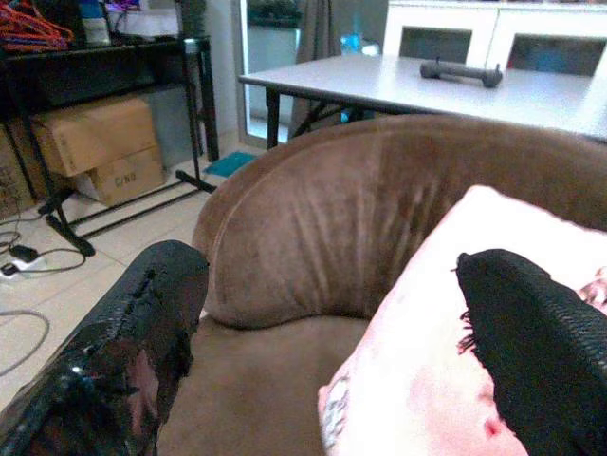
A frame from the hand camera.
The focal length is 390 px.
what depth is the pink pillow near (428,313) at Maybe 38.0 cm.
Has pixel (571,440) got more than 5 cm of space between it and the camera? (Y/N) Y
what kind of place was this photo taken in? a room with a sofa and tables
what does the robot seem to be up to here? it looks like it may be reaching for the pink cushion on the brown seat, but it's hard to be sure from one photo.
Distance to pixel (271,104) exceeds distance to pixel (593,193) by how much? Roughly 47.3 cm farther from the camera.
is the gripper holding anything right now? it doesn't look like it's gripping anything, though the right finger is right up against or in front of the pink fabric.
Let me check the distance from pixel (477,65) to the pink pillow near (428,313). 114.6 cm
